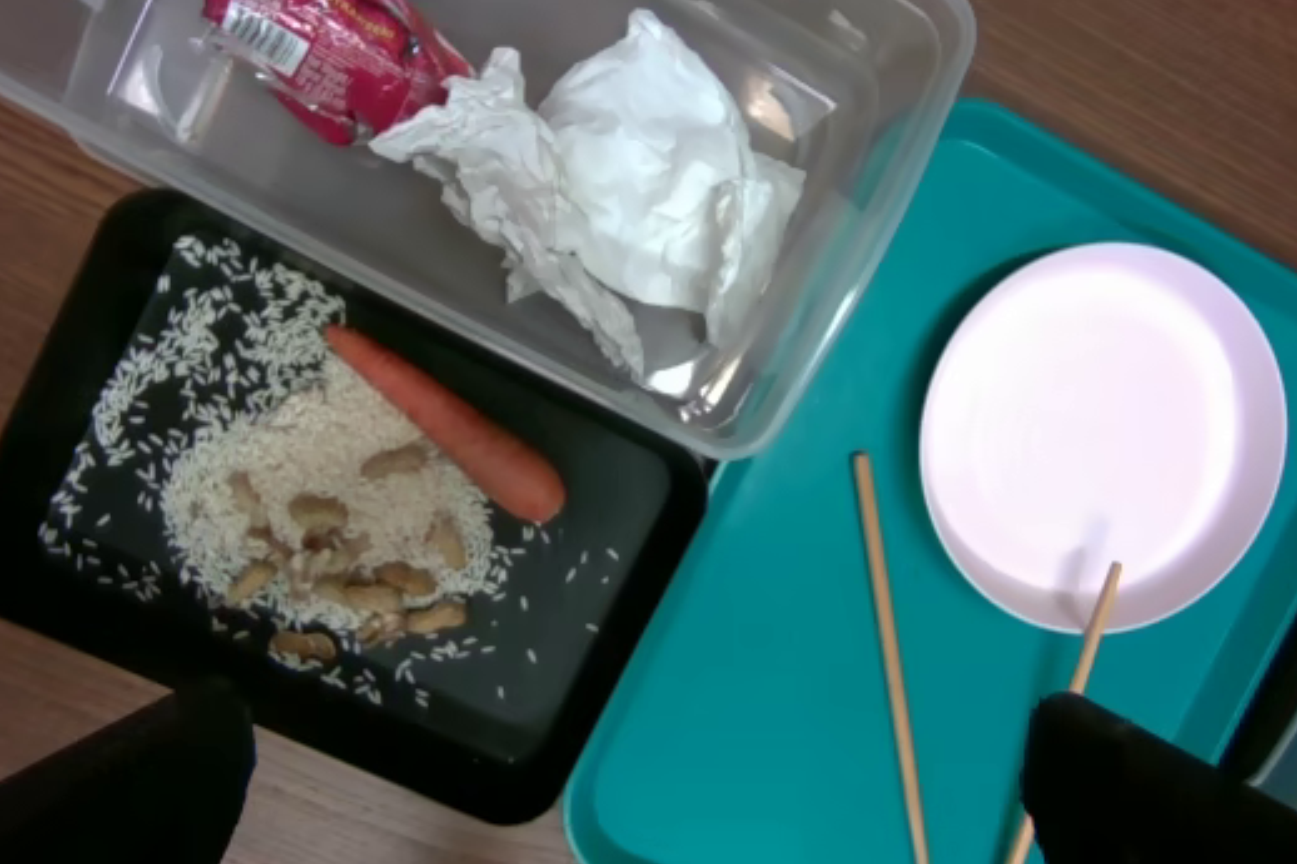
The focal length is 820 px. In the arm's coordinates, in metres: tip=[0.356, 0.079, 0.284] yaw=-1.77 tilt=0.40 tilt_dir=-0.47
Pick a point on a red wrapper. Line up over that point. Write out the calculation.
Red wrapper: at (314, 28)
Spot straight below the gripper: (566, 464)
Gap right in the picture: about -0.105 m
Gap up in the picture: about 0.183 m
Picture right, in the arm's axes = (cos(yaw), sin(yaw)) = (cos(-1.77), sin(-1.77)) = (-0.198, -0.980)
Picture up, in the arm's axes = (-sin(yaw), cos(yaw)) = (0.980, -0.198)
Move = gap right * picture right + gap up * picture up = -0.105 * (-0.198, -0.980) + 0.183 * (0.980, -0.198) = (0.200, 0.067) m
Target = tip + move = (0.356, 0.079) + (0.200, 0.067) = (0.556, 0.146) m
Distance to move = sqrt(0.200^2 + 0.067^2) = 0.211 m
Lined up before the move (within 0.02 m)? 0.211 >= 0.02, so no
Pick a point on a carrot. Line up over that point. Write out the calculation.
Carrot: at (451, 429)
Spot straight below the gripper: (566, 464)
Gap right in the picture: about -0.050 m
Gap up in the picture: about 0.017 m
Picture right, in the arm's axes = (cos(yaw), sin(yaw)) = (cos(-1.77), sin(-1.77)) = (-0.198, -0.980)
Picture up, in the arm's axes = (-sin(yaw), cos(yaw)) = (0.980, -0.198)
Move = gap right * picture right + gap up * picture up = -0.050 * (-0.198, -0.980) + 0.017 * (0.980, -0.198) = (0.027, 0.046) m
Target = tip + move = (0.356, 0.079) + (0.027, 0.046) = (0.383, 0.125) m
Distance to move = sqrt(0.027^2 + 0.046^2) = 0.053 m
Lined up before the move (within 0.02 m)? 0.053 >= 0.02, so no
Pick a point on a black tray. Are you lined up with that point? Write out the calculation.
Black tray: at (614, 659)
Spot straight below the gripper: (566, 464)
Gap right in the picture: about 0.022 m
Gap up in the picture: about -0.090 m
Picture right, in the arm's axes = (cos(yaw), sin(yaw)) = (cos(-1.77), sin(-1.77)) = (-0.198, -0.980)
Picture up, in the arm's axes = (-sin(yaw), cos(yaw)) = (0.980, -0.198)
Move = gap right * picture right + gap up * picture up = 0.022 * (-0.198, -0.980) + (-0.090) * (0.980, -0.198) = (-0.093, -0.004) m
Target = tip + move = (0.356, 0.079) + (-0.093, -0.004) = (0.263, 0.075) m
Distance to move = sqrt((-0.093)^2 + (-0.004)^2) = 0.093 m
Lined up (within 0.02 m)? 0.093 >= 0.02, so no
